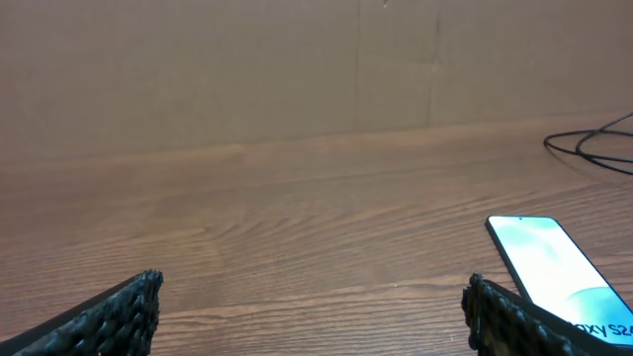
**So how far away from us is the phone in this picture?
(a) 29 cm (b) 60 cm (c) 122 cm**
a

**Sideways distance, fingertips to the phone?
(a) left 22 cm (b) right 22 cm**
b

